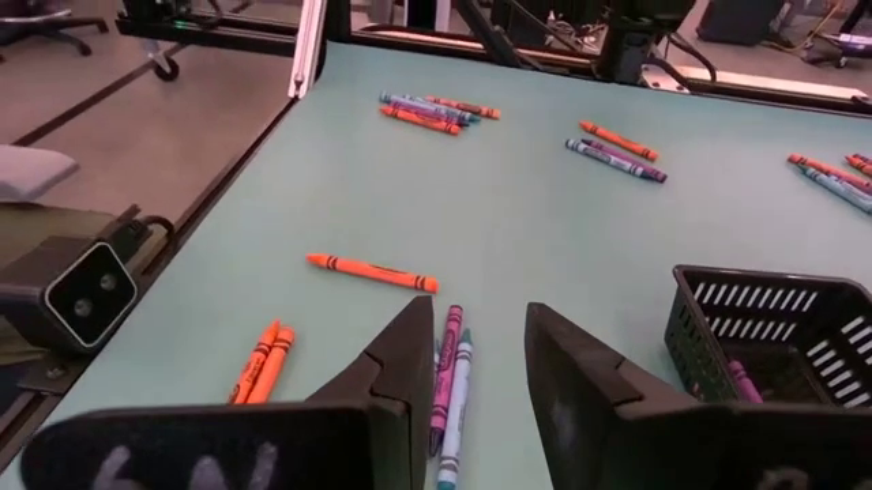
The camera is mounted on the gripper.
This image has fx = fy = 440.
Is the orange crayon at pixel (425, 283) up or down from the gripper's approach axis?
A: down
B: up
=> A
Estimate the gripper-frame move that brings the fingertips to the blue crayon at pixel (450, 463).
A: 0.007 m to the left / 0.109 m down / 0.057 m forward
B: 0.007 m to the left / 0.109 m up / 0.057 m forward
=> A
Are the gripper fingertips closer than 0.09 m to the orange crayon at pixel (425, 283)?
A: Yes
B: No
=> B
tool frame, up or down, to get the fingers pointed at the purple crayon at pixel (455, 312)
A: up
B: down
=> B
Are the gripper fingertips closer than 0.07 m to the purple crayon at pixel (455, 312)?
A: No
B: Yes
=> A
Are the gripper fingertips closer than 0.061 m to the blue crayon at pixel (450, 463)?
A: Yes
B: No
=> B
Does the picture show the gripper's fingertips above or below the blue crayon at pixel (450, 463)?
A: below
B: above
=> B
